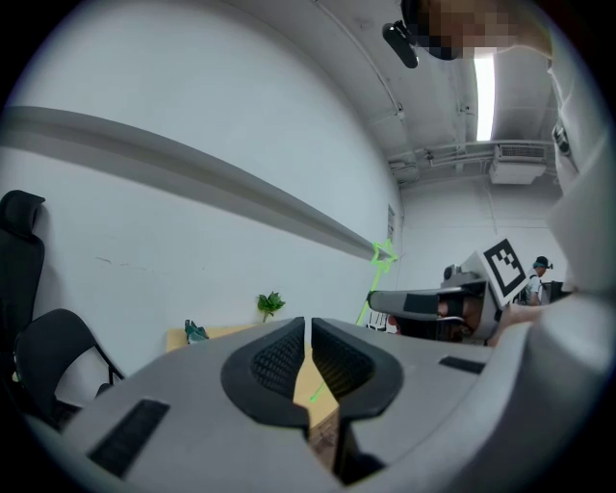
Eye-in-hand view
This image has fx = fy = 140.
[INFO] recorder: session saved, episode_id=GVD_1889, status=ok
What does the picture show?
A fisheye view past black gripper fingers shows a white-walled room with a black chair, a green plant, a bright green star-topped stick and people on the right, one of them close to the camera.
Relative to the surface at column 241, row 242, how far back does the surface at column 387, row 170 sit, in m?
~1.51 metres
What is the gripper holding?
Nothing that can be seen
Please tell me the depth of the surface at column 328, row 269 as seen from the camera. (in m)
~1.28 metres
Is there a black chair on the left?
Yes, a black chair stands on the left side.
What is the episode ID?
GVD_1889
